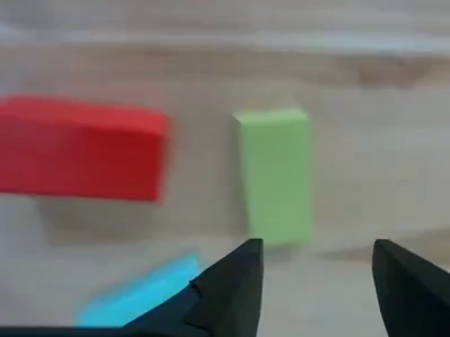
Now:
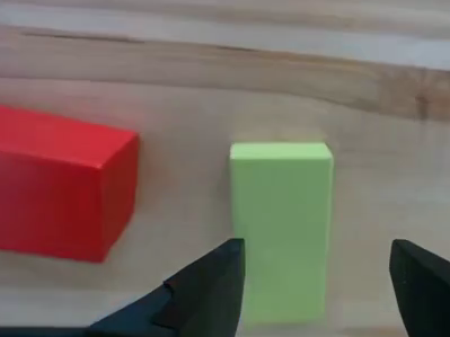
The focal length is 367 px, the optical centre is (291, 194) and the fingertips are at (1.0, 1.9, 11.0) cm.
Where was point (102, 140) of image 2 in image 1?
[141, 119]
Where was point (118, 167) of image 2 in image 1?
[160, 135]
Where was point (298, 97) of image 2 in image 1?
[279, 78]
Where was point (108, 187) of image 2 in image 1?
[151, 153]
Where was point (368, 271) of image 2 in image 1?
[339, 201]
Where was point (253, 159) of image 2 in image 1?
[256, 125]
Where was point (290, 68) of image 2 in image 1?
[273, 58]
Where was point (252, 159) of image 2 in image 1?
[255, 125]
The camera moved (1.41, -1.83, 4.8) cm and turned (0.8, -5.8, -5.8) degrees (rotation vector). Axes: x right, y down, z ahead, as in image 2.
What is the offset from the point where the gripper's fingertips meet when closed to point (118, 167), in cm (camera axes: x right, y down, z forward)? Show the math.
Same point in image 1: (160, 135)
Lens distortion: small
With the camera's turn undone = (160, 135) rotated by (-0.8, 5.8, 5.8) degrees = (207, 131)
Parallax in x = 207 − 118 = 89 px
Pixels from centre = 207 − 291 = -84 px
Depth = (focal length × move right − pixels from centre × move ahead) ÷ parallax = (367 × 1.41 − (-84) × 4.8) ÷ 89 = (517.47 − (-403.2)) ÷ 89 = 920.67 ÷ 89 = 10.3 cm
Right of the camera = (x − centre x) × depth ÷ focal length = (118 − 291) × 10.3 ÷ 367 = -4.9 cm
Down from the camera = (y − centre y) × depth ÷ focal length = (167 − 194) × 10.3 ÷ 367 = -0.8 cm
From the fingertips = (right, down, depth) − fingertips = (-4.9, -0.8, 10.3) − (1.0, 1.9, 11.0) = (-5.9, -2.7, -0.7) cm
Would closing now pinch that exact spot? no
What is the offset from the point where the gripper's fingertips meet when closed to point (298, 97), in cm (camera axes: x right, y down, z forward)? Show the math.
Same point in image 1: (279, 78)
Lens distortion: small
With the camera's turn undone = (279, 78) rotated by (-0.8, 5.8, 5.8) degrees = (328, 84)
Parallax in x = 328 − 298 = 30 px
Pixels from centre = 328 − 291 = 37 px
Depth = (focal length × move right − pixels from centre × move ahead) ÷ parallax = (367 × 1.41 − 37 × 4.8) ÷ 30 = (517.47 − 177.6) ÷ 30 = 339.87 ÷ 30 = 11.3 cm
Right of the camera = (x − centre x) × depth ÷ focal length = (298 − 291) × 11.3 ÷ 367 = 0.2 cm
Down from the camera = (y − centre y) × depth ÷ focal length = (97 − 194) × 11.3 ÷ 367 = -3.0 cm
From the fingertips = (right, down, depth) − fingertips = (0.2, -3.0, 11.3) − (1.0, 1.9, 11.0) = (-0.8, -4.9, 0.3) cm
Would closing now pinch that exact spot? no
